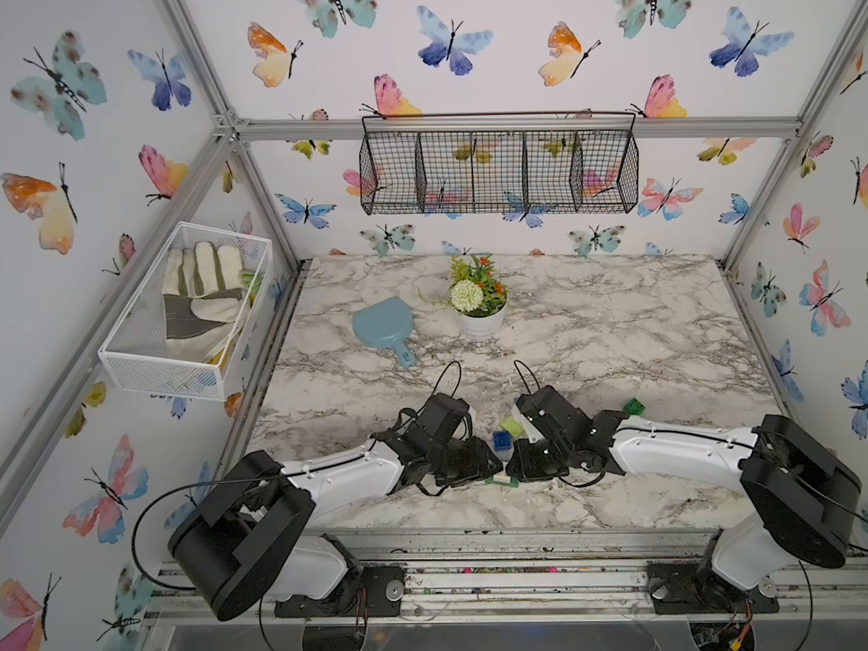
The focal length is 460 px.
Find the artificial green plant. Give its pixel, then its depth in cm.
(474, 290), 93.3 cm
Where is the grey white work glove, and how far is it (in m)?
(208, 302), 0.767 m
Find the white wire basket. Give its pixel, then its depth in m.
(214, 284), 0.798 m
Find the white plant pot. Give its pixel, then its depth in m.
(478, 328), 1.034 m
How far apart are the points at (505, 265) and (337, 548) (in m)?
0.787
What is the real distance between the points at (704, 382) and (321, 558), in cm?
82.6
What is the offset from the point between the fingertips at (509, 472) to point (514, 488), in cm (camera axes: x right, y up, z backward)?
0.9, -3.8, -1.9
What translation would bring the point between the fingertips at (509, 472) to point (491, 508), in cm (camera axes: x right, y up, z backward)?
-3.5, -6.5, 0.5
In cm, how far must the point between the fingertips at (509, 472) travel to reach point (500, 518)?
8.3
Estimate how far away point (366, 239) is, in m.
1.222
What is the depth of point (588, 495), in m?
0.856
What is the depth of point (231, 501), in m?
0.447
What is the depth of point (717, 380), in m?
1.013
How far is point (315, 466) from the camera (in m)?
0.516
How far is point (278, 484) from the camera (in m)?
0.476
